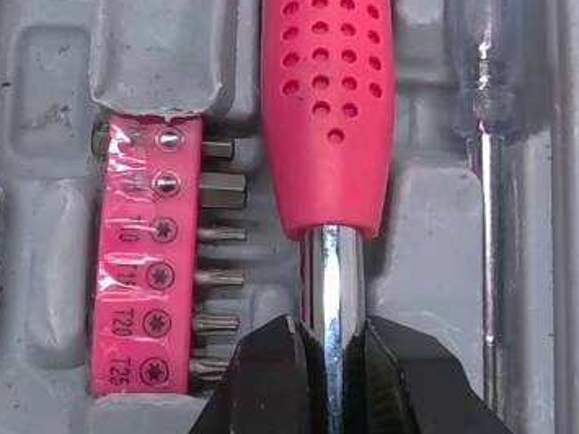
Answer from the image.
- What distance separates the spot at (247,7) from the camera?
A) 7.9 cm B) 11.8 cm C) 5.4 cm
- B)
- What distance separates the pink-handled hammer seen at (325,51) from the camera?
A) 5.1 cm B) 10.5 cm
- B)
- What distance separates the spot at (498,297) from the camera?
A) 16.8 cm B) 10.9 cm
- B)
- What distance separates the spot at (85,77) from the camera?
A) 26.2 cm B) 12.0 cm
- B)
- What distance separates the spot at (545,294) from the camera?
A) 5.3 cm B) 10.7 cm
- B)
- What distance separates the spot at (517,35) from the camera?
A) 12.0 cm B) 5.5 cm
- A)
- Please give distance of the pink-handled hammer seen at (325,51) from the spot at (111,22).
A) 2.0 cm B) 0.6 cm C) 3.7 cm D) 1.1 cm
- C)
